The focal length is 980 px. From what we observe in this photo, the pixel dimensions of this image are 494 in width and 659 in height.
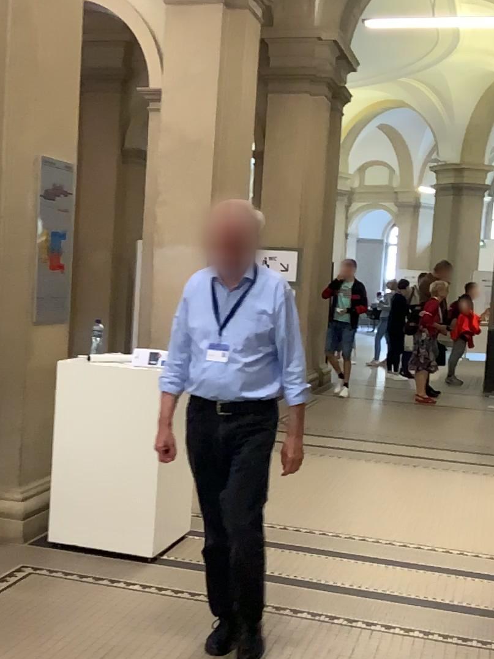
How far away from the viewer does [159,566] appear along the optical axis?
4862 mm

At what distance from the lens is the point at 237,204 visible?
12.3 ft

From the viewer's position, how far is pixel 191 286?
393 centimetres

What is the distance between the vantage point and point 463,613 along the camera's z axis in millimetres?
4526

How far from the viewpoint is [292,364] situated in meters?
3.91

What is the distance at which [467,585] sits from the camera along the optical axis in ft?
15.9

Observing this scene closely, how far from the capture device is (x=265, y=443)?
3.79m
